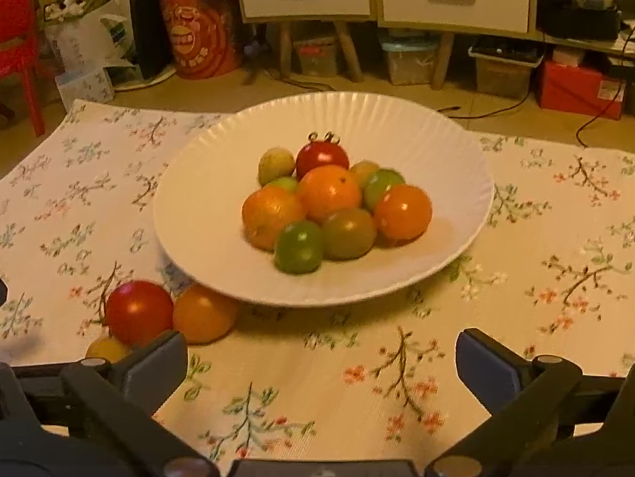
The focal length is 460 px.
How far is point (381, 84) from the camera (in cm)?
118.8
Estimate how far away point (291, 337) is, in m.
0.236
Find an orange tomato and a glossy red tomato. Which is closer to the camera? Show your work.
Orange tomato: at (326, 189), depth ≈ 26.5 cm
Glossy red tomato: at (319, 152), depth ≈ 30.0 cm
Compare the depths: 26.5 < 30.0
Closer to the camera: orange tomato
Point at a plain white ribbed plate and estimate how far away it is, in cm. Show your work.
Position in the image: (203, 189)
Edge pixels: (157, 232), (486, 167)
Span in the image = sqrt((486 - 157)^2 + (232 - 167)^2) = 335 px
True span ≈ 20.0 cm
Depth = focal length * true span / span in the image = 460 * 20.0 / 335 = 27.5 cm
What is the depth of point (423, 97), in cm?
111.8
